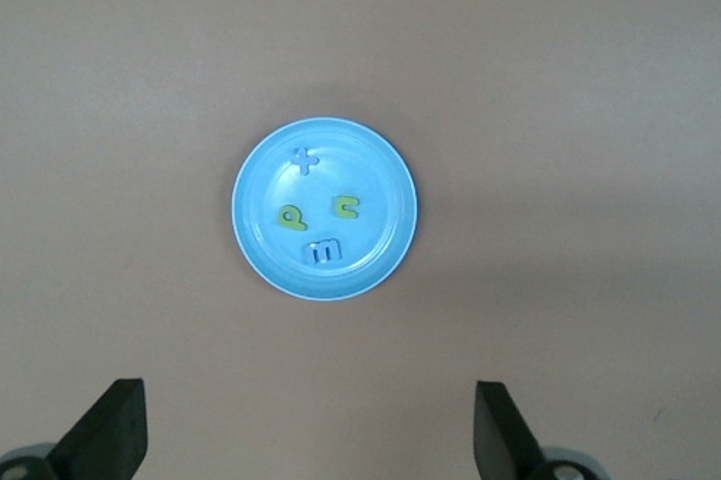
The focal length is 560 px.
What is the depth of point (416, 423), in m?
0.656
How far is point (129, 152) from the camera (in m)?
0.618
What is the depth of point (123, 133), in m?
0.616
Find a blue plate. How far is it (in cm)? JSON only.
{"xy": [326, 196], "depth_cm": 62.2}
